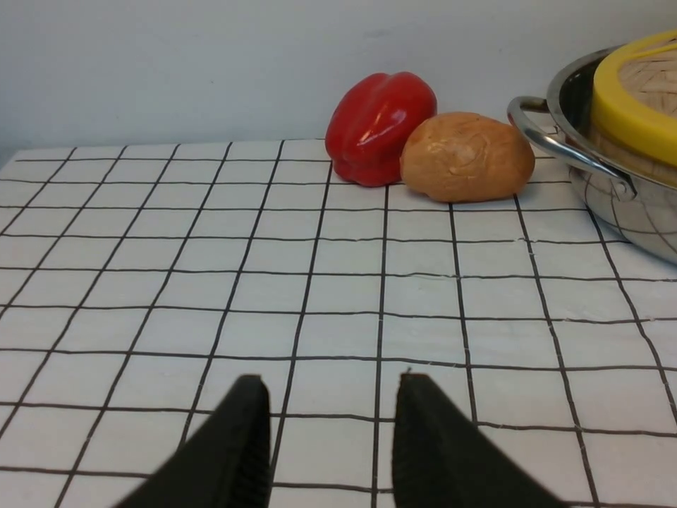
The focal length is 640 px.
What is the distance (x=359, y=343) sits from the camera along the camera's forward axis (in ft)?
1.10

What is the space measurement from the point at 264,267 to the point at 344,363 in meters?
0.10

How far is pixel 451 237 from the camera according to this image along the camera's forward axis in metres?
0.41

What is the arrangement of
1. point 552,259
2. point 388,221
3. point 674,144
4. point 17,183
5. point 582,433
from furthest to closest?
point 17,183, point 388,221, point 552,259, point 674,144, point 582,433

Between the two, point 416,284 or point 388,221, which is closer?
point 416,284

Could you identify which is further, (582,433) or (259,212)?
(259,212)

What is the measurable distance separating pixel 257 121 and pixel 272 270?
7.50 inches

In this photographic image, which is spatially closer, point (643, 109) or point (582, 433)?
point (582, 433)

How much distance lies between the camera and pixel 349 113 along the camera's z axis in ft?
1.49

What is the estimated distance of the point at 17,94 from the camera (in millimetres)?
521

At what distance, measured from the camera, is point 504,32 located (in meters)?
0.49

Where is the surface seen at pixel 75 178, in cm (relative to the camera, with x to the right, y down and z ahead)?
(-20.7, -5.9, 49.7)

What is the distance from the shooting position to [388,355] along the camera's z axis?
32.8 centimetres

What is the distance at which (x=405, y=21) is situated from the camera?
0.49 metres

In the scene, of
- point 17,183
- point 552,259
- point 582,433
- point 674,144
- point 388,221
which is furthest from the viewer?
point 17,183

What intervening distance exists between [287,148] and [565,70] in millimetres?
215

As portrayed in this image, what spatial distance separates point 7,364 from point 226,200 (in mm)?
187

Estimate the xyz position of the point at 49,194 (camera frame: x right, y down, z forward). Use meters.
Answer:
(-0.219, -0.045, 0.478)

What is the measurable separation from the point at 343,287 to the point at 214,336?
0.08 metres

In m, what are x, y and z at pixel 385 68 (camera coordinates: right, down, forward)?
(0.037, -0.147, 0.508)

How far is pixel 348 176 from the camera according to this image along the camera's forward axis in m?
0.47

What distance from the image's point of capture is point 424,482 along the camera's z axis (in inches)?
3.64

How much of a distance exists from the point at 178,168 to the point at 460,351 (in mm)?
283
